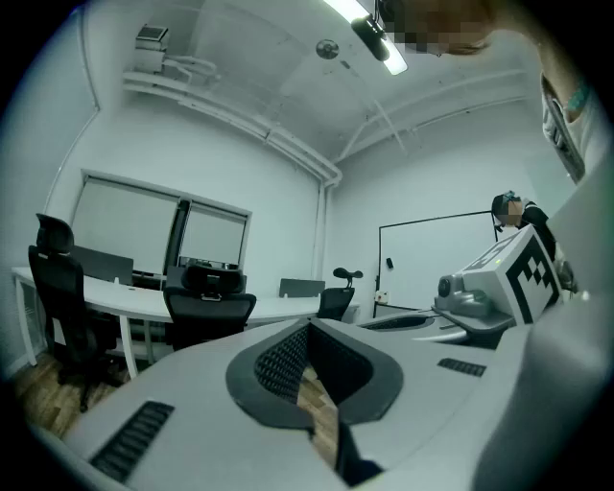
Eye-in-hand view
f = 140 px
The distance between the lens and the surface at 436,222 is 1.1 m.
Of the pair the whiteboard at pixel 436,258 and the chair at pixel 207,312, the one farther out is the whiteboard.
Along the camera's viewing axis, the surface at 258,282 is 1.6 m out.
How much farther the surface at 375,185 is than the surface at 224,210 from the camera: 0.4 m.
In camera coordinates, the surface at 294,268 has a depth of 2.0 m.
